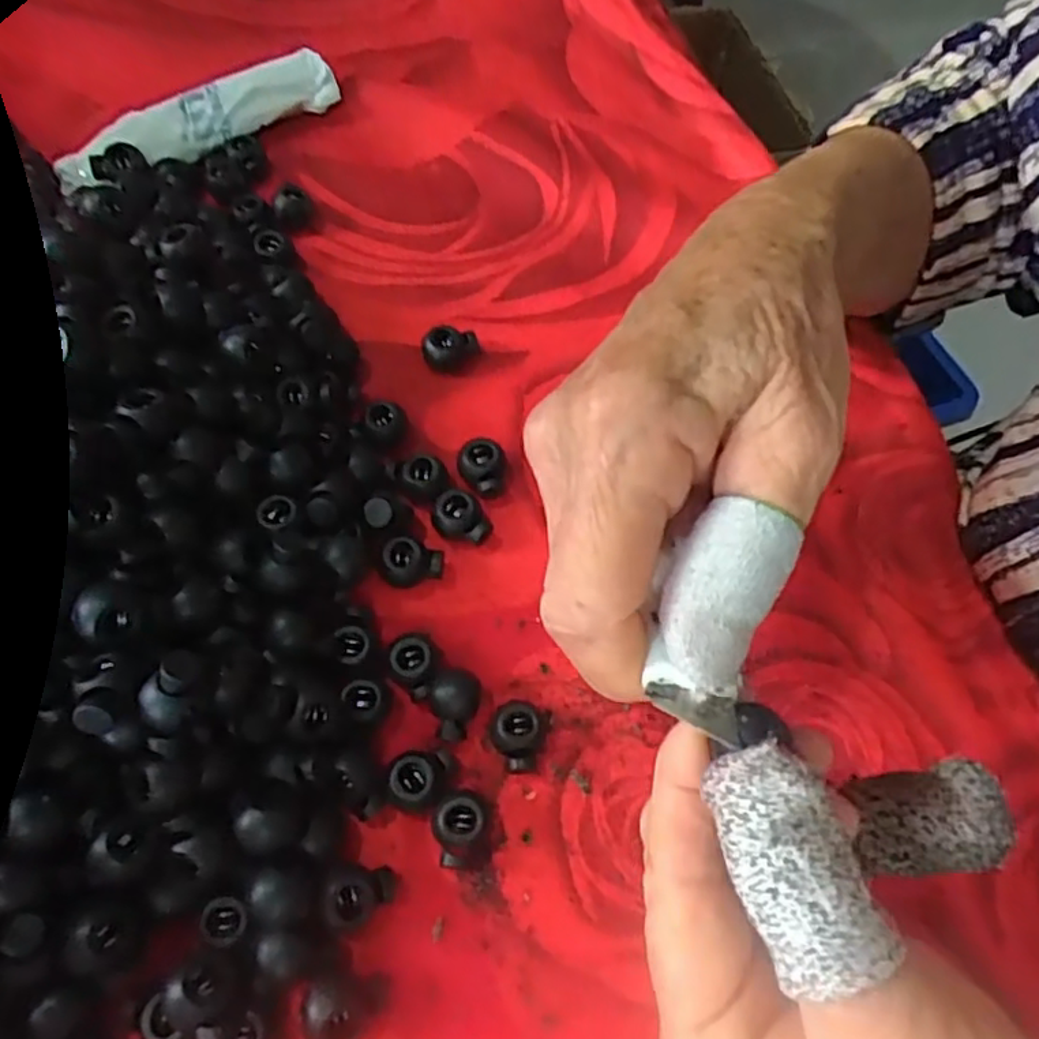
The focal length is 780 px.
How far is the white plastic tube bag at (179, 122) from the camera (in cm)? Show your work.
Edge pixels: (55, 174), (332, 70)
Physical span ≈ 11.8 cm
Span in pixels = √((332 - 55)² + (174 - 70)²) = 296 px
Depth = focal length · physical span / span in pixels = 780 · 11.8 / 296 = 31.1 cm
